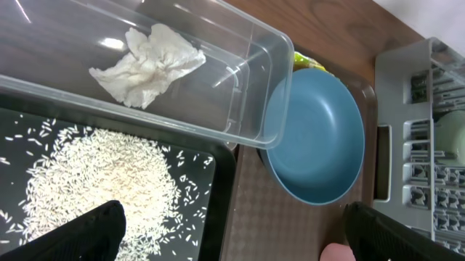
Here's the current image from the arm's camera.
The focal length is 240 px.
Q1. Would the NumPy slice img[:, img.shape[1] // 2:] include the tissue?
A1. no

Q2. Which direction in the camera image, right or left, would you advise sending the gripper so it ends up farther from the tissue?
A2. right

